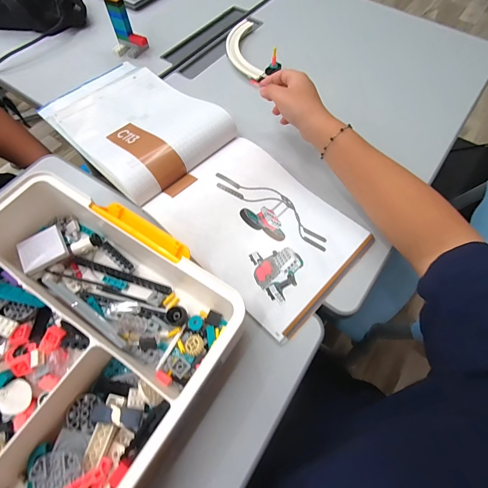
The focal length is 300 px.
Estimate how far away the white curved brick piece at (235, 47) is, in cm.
59.3
